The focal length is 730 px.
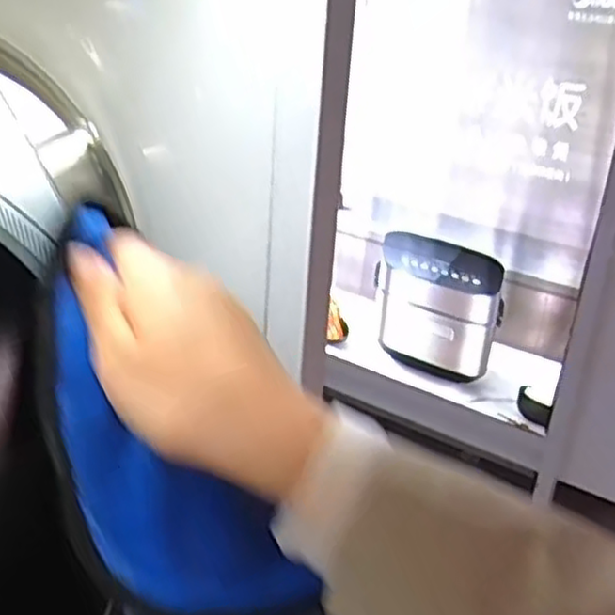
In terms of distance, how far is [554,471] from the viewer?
1276 millimetres

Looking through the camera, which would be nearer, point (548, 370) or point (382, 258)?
point (548, 370)

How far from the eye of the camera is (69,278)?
32.3cm

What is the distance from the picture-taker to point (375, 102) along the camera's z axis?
4.264ft

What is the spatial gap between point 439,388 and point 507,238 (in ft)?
1.060

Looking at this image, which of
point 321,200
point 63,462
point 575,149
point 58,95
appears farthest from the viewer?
point 575,149

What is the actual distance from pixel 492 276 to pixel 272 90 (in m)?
0.890

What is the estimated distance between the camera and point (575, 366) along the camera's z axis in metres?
1.210

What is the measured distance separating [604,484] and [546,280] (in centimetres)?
38.5

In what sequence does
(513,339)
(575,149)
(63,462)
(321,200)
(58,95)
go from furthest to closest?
(513,339) > (575,149) > (58,95) > (321,200) > (63,462)

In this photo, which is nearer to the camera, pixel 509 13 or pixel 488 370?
pixel 509 13

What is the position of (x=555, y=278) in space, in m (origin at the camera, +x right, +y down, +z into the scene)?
(0.408, -0.048, 1.175)

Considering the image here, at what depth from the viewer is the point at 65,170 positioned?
506mm

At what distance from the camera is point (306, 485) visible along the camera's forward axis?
0.889 ft

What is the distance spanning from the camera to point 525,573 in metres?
0.255

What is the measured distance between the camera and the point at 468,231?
1261mm

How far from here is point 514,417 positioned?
1287 mm

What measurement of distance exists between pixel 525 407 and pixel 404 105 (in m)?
0.569

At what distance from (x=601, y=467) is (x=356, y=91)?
0.790m

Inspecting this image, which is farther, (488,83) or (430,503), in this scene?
(488,83)

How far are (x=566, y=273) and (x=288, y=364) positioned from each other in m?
0.821

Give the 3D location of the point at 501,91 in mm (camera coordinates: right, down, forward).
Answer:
(312, -345, 1179)

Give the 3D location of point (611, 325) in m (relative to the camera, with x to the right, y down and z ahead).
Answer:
(0.509, 0.030, 1.182)
